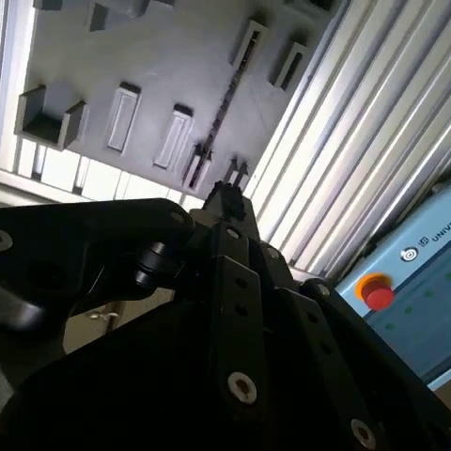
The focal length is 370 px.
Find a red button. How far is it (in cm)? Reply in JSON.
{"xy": [378, 293], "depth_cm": 36.1}
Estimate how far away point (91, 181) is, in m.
0.36
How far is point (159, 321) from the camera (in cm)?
8.0
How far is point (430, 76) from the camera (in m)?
0.32
